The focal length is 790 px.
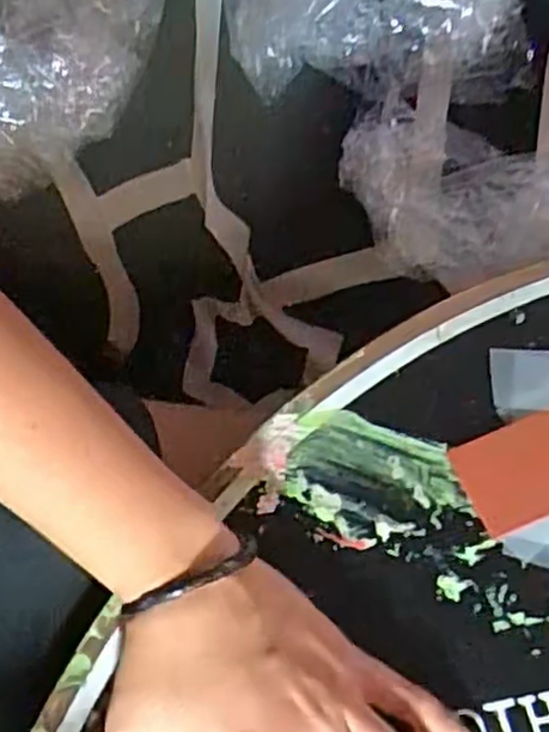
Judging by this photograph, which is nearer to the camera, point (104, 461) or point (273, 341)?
point (104, 461)

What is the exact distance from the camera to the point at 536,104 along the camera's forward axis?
866 millimetres

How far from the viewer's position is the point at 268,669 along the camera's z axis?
0.33 m

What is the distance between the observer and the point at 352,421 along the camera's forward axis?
1.421ft

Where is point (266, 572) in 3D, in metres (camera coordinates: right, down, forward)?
(-0.004, 0.095, 0.361)

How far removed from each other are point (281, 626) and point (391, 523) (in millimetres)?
96

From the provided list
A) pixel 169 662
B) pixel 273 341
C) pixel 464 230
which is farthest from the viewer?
pixel 273 341

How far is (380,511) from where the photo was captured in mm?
415

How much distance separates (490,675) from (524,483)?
0.320ft

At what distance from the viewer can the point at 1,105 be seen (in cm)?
77.6

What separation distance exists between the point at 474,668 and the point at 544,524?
0.267 feet

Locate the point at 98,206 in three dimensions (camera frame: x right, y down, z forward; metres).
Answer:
(-0.184, -0.166, 0.821)

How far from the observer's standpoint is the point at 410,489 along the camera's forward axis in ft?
1.38

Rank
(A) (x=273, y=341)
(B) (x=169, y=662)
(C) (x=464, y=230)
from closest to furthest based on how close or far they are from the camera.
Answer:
(B) (x=169, y=662), (C) (x=464, y=230), (A) (x=273, y=341)

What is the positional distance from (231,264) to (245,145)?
0.16m

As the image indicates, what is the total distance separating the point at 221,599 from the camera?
0.34m

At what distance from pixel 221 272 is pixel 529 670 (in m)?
0.54

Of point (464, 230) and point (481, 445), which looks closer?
point (481, 445)

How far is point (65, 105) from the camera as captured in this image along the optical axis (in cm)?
80.8

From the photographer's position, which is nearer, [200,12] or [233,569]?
[233,569]

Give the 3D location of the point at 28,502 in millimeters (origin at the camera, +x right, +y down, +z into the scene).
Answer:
(-108, 60, 336)

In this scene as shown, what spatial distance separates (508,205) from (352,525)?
0.45m

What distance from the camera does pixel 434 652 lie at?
38.8 centimetres
